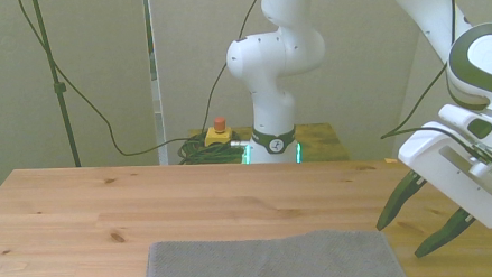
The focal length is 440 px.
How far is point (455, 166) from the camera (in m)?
0.615
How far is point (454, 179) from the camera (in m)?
0.623
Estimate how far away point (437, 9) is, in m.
0.717
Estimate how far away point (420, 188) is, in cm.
63.5
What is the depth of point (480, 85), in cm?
59.6
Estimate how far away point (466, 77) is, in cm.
60.3
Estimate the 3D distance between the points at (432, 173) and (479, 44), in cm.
18.2
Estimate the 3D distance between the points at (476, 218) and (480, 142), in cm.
13.1
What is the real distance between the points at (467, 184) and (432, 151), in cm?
7.9
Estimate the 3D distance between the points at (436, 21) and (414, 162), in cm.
27.9
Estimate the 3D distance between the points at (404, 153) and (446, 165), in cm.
6.0
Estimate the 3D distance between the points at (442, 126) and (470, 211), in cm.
15.8
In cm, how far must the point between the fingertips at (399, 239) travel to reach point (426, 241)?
4.6
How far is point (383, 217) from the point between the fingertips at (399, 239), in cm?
5.1
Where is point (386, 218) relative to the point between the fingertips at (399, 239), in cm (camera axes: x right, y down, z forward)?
-3.1, -3.4, -2.5
